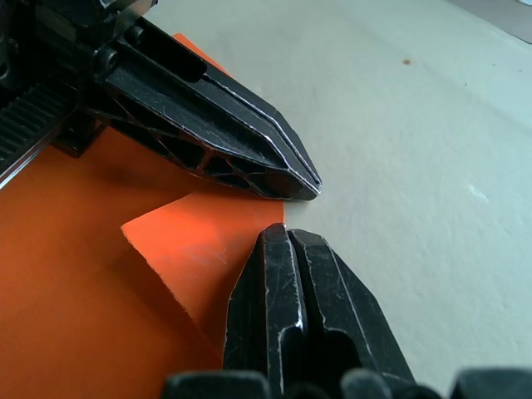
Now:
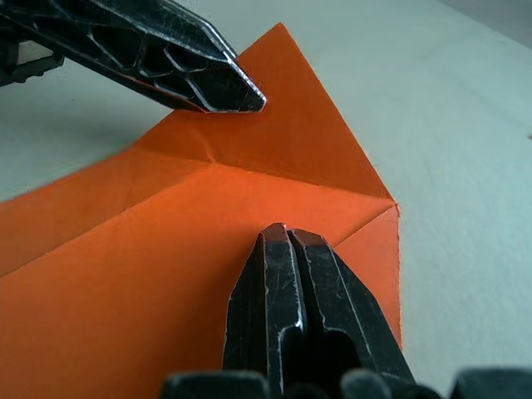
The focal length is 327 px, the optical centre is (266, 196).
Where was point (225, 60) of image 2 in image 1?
moved
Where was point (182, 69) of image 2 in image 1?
moved
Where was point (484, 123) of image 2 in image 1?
[375, 53]
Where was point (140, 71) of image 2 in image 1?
moved
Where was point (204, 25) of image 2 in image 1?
moved
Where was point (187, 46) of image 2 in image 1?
moved
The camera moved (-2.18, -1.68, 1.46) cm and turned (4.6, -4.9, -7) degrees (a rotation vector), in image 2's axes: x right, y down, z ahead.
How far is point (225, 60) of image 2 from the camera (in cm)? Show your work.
Same point in image 1: it moved, so can't triangulate
Depth ~ 9.7 cm
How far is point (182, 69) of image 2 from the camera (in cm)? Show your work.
Same point in image 1: it moved, so can't triangulate
Depth ~ 9.6 cm
